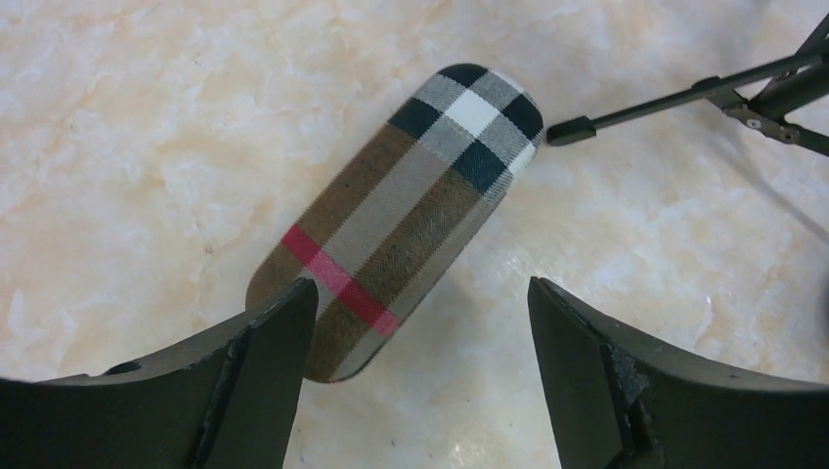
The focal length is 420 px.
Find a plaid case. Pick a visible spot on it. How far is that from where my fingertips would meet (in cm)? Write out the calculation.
Where the fingertips would meet: at (421, 289), depth ≈ 14.9 cm
Plaid case: at (384, 230), depth ≈ 16.9 cm
Forward = object depth - fingertip depth = 16.9 - 14.9 = 2.0 cm
Right of the fingertips ≈ -1.5 cm
Down from the fingertips ≈ -2.1 cm
Distance = sqrt(forward^2 + right^2 + down^2) = sqrt(2.0^2 + (-1.5)^2 + (-2.1)^2) = 3.3 cm
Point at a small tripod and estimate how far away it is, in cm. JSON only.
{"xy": [787, 97], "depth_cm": 18.4}
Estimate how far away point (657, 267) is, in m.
0.207
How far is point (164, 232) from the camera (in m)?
0.205
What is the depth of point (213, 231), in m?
0.206
